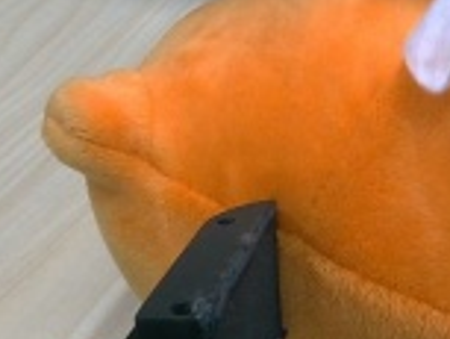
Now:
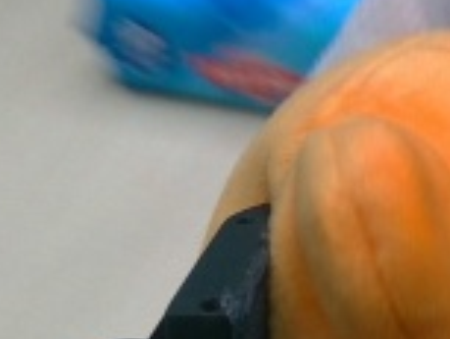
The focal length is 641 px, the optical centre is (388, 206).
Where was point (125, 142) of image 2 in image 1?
[107, 15]
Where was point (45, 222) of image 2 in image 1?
[22, 82]
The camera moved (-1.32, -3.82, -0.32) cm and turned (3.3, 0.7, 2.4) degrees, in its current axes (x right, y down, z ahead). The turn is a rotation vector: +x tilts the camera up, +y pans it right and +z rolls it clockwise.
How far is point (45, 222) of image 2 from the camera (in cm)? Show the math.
In image 1: (22, 82)
Lens distortion: small
Corrected for the turn = (22, 82) rotated by (-3.3, -0.7, -2.4) degrees = (11, 135)
Parallax in y = 135 − 222 = -87 px
Pixels from centre = 135 − 206 = -71 px
Depth = (focal length × move down − pixels from centre × move ahead) / parallax = (641 × (-3.82) − (-71) × (-0.32)) / (-87) = (-2448.62 − 22.72) / (-87) = -2471.34 / (-87) = 28.4 cm
